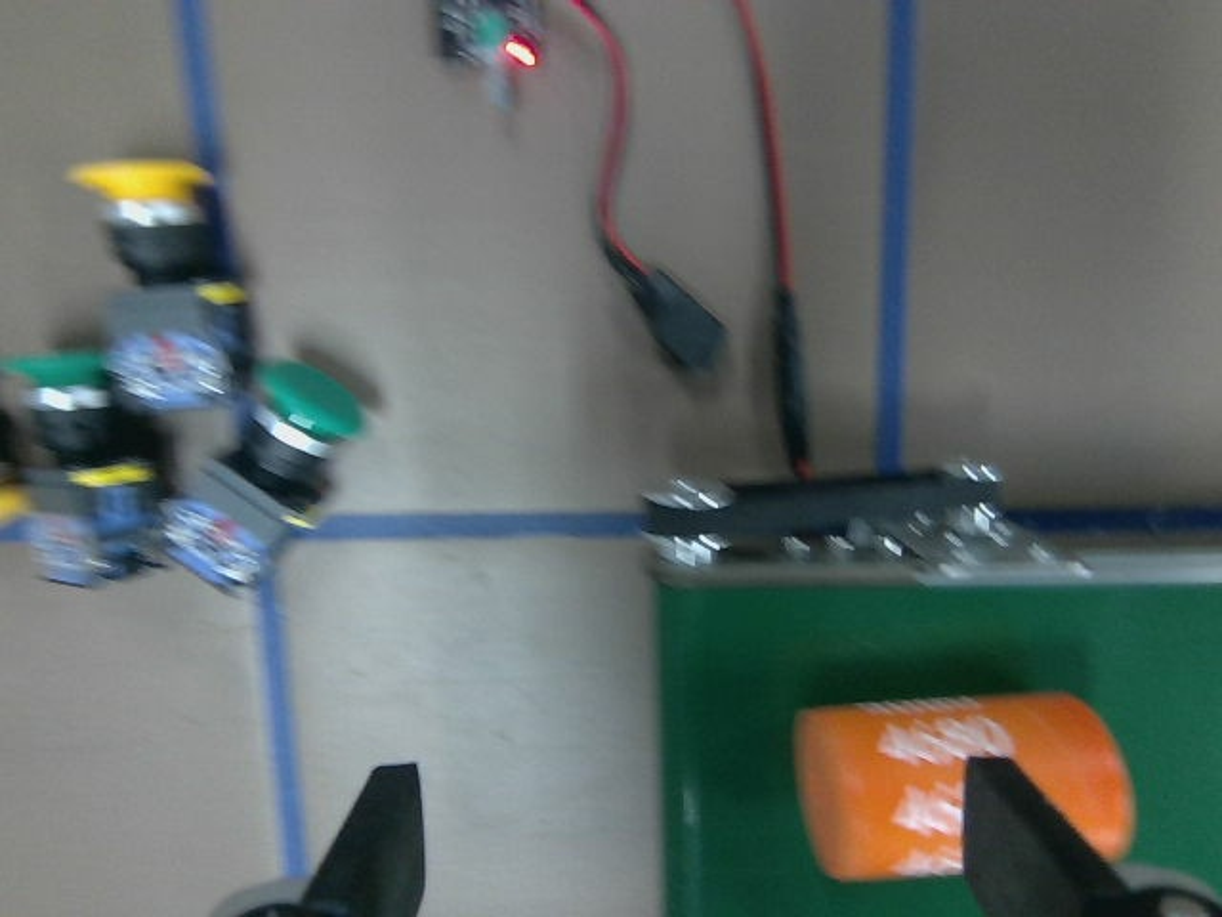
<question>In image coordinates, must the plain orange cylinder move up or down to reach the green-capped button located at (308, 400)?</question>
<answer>up</answer>
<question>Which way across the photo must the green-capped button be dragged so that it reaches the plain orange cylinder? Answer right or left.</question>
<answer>right</answer>
